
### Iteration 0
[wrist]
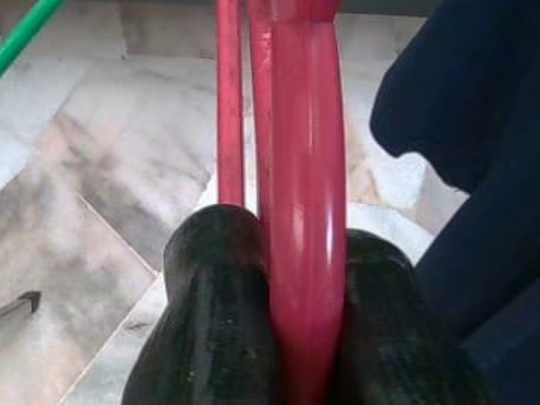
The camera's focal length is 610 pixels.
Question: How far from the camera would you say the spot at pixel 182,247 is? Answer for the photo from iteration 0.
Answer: 8.3 cm

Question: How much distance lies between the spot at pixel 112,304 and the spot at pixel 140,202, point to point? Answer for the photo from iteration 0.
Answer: 16.9 cm


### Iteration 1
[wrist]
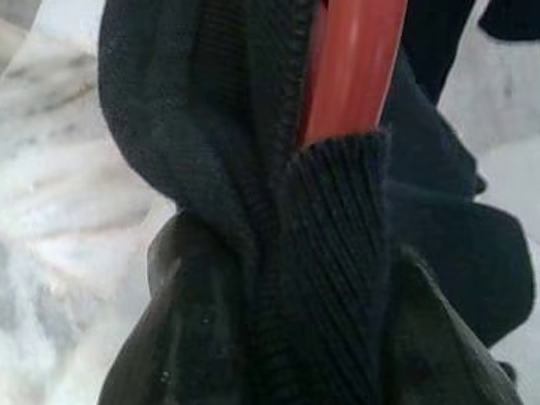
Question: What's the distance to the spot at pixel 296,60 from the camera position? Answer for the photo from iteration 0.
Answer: 6.9 cm

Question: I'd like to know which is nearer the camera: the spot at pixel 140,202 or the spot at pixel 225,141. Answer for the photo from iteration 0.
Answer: The spot at pixel 225,141

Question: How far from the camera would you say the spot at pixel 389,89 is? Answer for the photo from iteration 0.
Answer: 36.9 cm

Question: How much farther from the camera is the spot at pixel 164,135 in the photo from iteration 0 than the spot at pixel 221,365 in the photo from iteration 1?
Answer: 95.9 cm

